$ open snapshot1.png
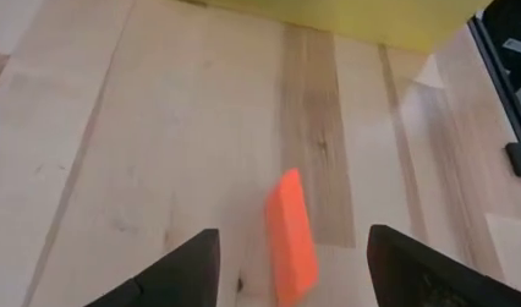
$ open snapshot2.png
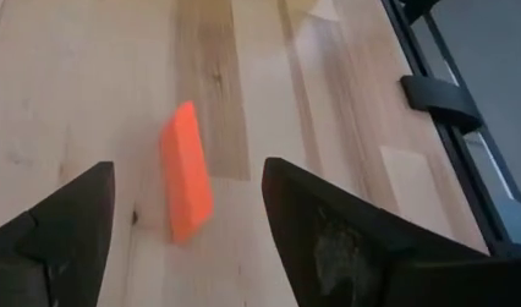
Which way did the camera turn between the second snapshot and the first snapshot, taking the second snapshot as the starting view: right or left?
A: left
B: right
A
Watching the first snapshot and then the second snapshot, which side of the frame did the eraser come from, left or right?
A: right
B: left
A
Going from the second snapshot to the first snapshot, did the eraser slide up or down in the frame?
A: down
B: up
A
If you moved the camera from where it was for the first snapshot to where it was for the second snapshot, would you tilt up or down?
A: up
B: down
B
